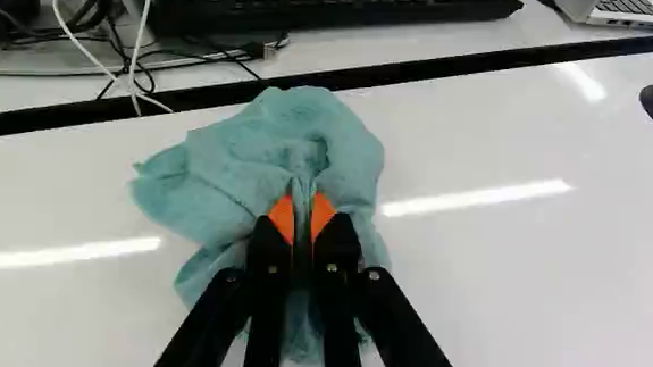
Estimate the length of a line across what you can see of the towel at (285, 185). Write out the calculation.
Real size ≈ 18.7 cm
Endpoints: (147, 214), (382, 165)
Size in pixels = √((382 − 147)² + (214 − 165)²) = 240 px
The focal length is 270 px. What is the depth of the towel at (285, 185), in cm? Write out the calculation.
Distance from the camera = focal length × real size / size in pixels = 270 × 18.7 / 240 = 21.0 cm
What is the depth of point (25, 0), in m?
0.33
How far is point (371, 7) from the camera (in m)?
0.31
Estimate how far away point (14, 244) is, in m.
0.20
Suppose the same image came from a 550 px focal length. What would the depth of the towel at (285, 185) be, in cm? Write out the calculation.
Distance from the camera = focal length × real size / size in pixels = 550 × 18.7 / 240 = 42.9 cm
